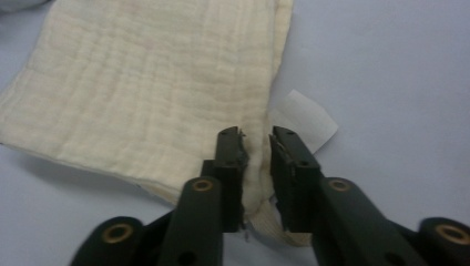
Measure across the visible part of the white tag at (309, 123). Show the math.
Actual size ≈ 3.3 cm
Endpoints: (280, 103), (329, 138)
Size in pixels = √((329 - 280)² + (138 - 103)²) = 60 px
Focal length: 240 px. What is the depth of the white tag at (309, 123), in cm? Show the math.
Distance from the camera = focal length · actual size / size in pixels = 240 · 3.3 / 60 = 13.2 cm
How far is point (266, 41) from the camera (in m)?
0.140
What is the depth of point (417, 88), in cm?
13.4
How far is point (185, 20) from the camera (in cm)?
16.3
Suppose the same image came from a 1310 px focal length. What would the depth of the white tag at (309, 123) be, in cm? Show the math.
Distance from the camera = focal length · actual size / size in pixels = 1310 · 3.3 / 60 = 72.0 cm
